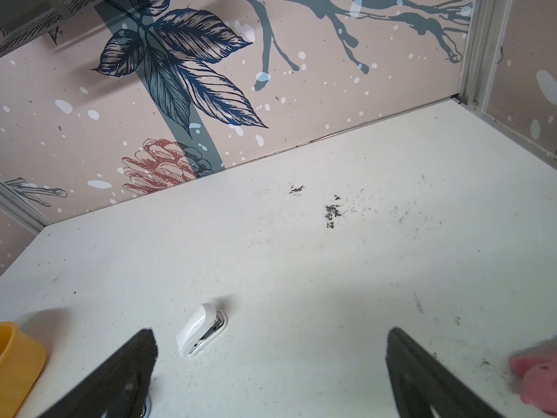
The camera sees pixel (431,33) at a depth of 17.6 in.
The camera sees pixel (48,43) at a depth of 17.5 in.
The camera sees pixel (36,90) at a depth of 19.5 in.
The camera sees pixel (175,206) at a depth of 21.0 in.
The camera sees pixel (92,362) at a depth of 12.8 in.
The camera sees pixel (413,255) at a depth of 11.4 in.
